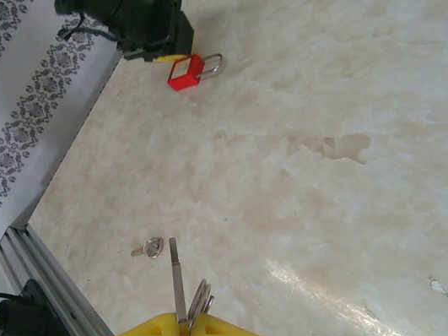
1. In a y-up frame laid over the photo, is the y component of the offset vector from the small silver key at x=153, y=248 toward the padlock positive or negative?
positive
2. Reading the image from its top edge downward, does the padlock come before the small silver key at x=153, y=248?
yes
